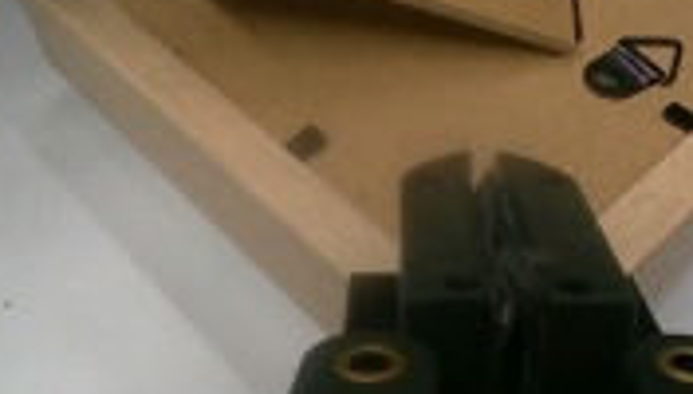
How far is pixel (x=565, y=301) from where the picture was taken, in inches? about 2.8 in
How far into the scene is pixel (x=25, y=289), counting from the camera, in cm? about 15.3 cm
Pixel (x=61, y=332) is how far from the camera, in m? about 0.147 m
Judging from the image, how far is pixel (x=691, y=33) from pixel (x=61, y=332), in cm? about 12.0 cm
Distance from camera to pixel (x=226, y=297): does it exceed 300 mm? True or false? false
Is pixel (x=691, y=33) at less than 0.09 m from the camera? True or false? false
